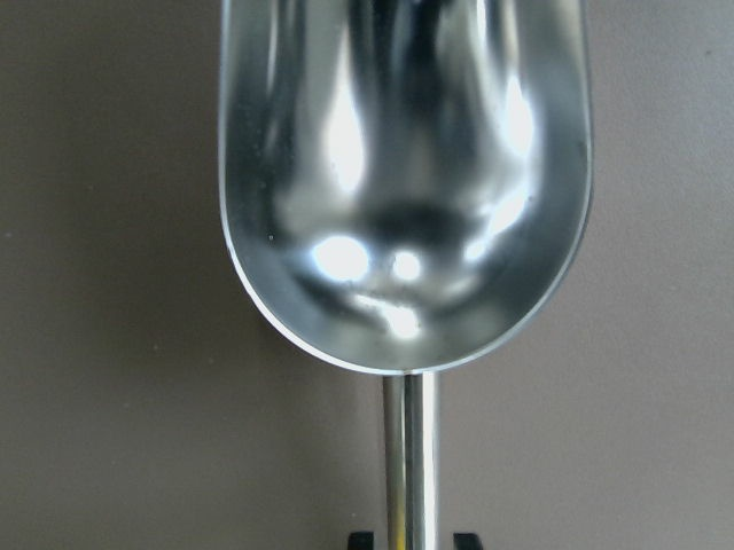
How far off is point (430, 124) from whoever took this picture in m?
0.142
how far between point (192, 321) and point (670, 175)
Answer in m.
0.179
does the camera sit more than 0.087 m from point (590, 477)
Yes.
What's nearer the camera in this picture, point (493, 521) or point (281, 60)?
point (281, 60)
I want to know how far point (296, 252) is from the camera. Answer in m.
0.142
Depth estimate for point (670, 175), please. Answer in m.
0.190
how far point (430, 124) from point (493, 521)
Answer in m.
0.160
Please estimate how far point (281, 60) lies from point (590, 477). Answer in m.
0.191
